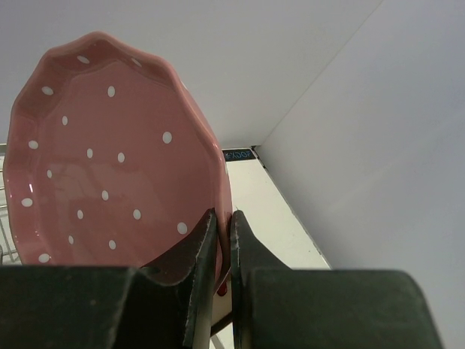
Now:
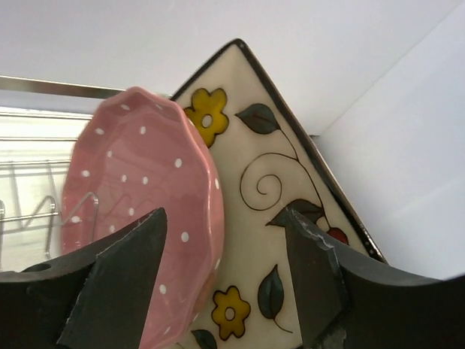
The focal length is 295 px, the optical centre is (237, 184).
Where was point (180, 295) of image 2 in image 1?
hidden
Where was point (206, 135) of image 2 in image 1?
hidden
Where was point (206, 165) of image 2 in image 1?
moved
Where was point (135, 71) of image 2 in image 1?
hidden
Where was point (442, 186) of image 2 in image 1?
[359, 184]
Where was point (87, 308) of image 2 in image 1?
on the gripper
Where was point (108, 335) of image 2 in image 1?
on the gripper
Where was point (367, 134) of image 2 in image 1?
[298, 142]
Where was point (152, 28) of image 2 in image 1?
hidden
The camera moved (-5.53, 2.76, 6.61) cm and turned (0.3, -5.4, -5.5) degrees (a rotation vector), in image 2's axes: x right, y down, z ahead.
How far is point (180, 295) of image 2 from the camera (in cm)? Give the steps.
In image 1: hidden, so can't triangulate
Depth: about 18.3 cm
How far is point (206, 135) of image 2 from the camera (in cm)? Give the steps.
In image 1: hidden, so can't triangulate
Depth: about 23.3 cm
